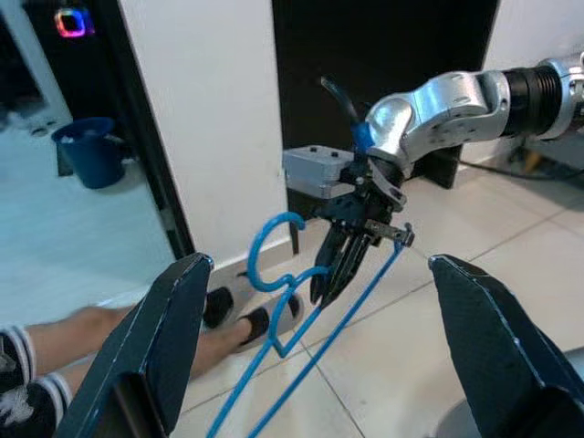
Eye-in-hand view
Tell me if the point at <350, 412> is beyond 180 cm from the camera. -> no
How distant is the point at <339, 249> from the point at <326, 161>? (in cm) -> about 7.8 cm
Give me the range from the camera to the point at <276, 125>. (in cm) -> about 91.2 cm
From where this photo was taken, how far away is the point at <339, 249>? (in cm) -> about 32.6 cm
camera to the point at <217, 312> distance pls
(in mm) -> about 927 mm
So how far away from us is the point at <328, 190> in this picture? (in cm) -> about 30.9 cm
